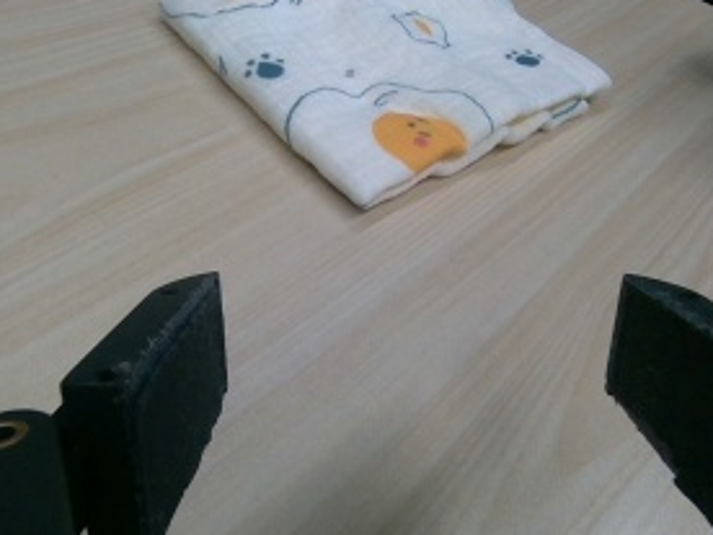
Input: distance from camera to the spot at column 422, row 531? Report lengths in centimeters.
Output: The camera is 12.9 cm from the spot at column 422, row 531.
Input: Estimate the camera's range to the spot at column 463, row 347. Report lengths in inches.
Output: Around 6.4 in.
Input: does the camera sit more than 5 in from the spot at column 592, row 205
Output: yes
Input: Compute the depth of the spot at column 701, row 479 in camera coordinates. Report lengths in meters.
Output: It's roughly 0.074 m from the lens.
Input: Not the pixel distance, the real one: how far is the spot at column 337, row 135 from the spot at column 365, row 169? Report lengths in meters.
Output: It's about 0.018 m.
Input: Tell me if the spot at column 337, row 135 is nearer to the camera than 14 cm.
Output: no
